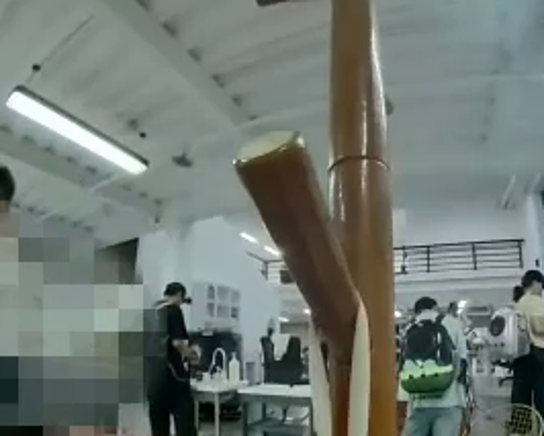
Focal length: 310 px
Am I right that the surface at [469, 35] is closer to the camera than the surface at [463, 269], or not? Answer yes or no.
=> yes
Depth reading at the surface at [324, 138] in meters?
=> 3.21 meters
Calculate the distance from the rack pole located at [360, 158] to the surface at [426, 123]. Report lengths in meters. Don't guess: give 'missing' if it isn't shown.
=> 3.09 meters
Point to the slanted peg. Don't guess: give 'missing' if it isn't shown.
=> [297, 228]
